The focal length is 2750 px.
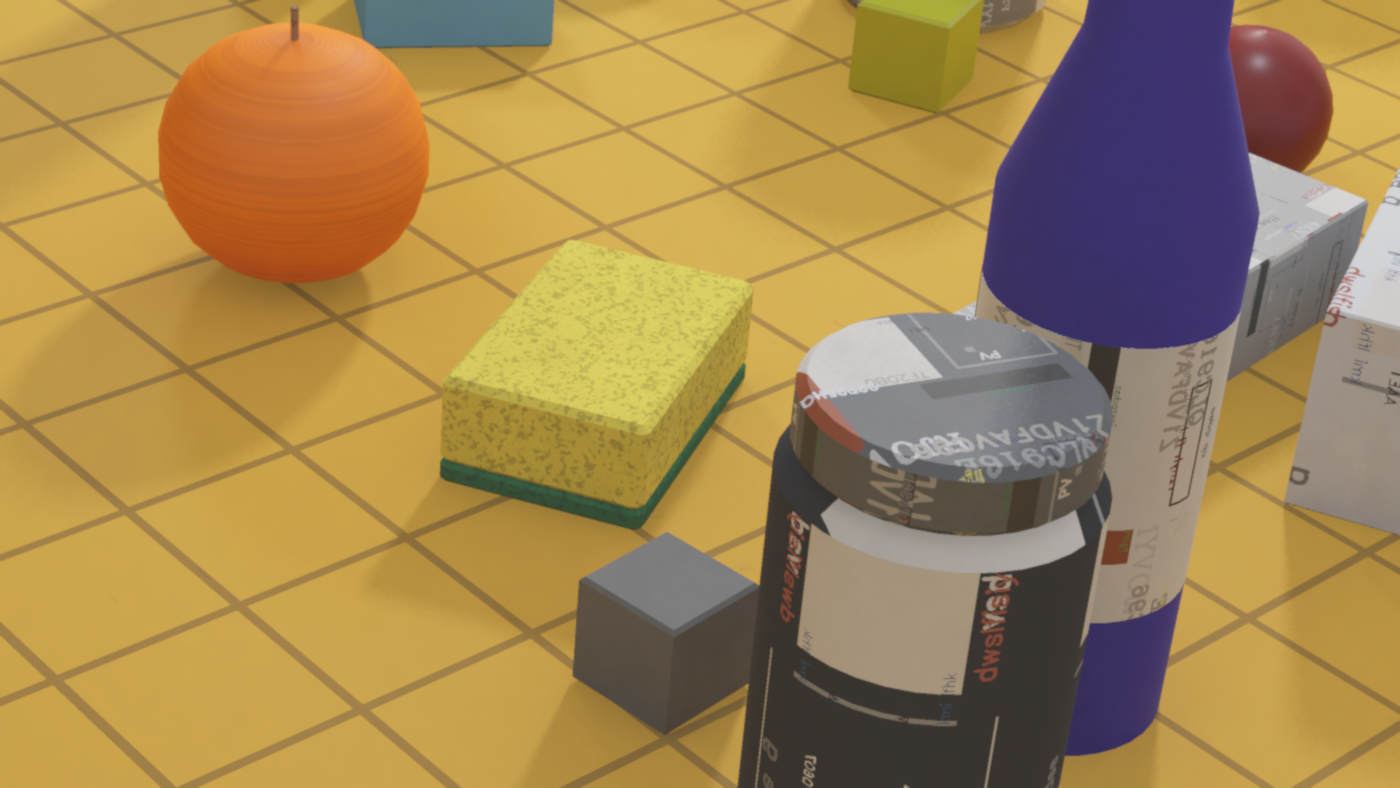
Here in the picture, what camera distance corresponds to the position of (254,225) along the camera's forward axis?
2.620 ft

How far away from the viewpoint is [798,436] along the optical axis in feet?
1.691

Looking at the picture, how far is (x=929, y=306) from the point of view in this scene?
85.8 centimetres

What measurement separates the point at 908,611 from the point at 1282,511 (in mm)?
293

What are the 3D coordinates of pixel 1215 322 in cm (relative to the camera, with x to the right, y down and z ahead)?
(11.5, -1.6, 61.4)

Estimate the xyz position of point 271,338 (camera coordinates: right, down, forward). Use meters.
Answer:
(-0.126, -0.016, 0.809)

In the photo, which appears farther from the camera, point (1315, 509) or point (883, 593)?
point (1315, 509)

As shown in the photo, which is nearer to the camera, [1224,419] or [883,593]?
[883,593]

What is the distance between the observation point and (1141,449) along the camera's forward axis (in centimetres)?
62.4

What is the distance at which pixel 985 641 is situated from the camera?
510 mm

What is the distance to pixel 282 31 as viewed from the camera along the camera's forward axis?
816 millimetres

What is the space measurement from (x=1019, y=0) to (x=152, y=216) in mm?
352

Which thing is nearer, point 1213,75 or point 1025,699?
point 1025,699

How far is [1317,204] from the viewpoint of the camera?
852 millimetres

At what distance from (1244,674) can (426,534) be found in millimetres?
216

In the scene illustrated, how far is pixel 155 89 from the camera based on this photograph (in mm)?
947

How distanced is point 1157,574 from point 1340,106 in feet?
1.361

